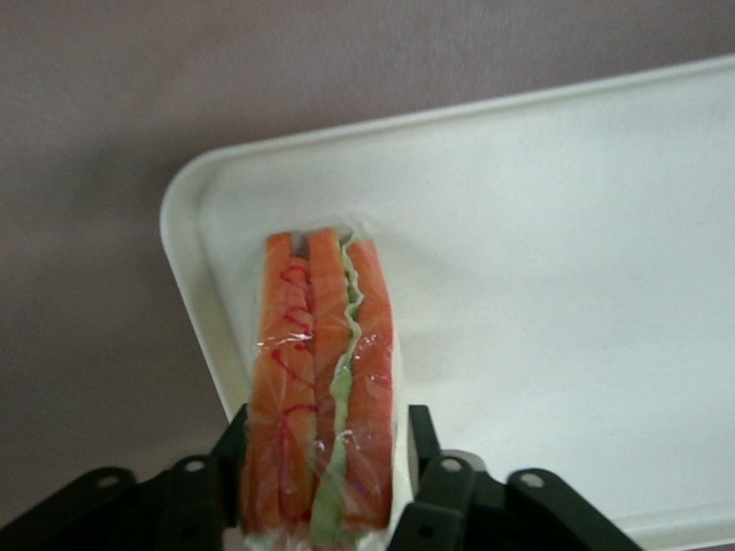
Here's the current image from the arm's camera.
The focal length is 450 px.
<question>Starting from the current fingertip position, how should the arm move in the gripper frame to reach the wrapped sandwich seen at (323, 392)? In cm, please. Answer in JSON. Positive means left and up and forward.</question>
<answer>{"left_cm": 0.2, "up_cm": 2.3, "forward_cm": -2.4}</answer>
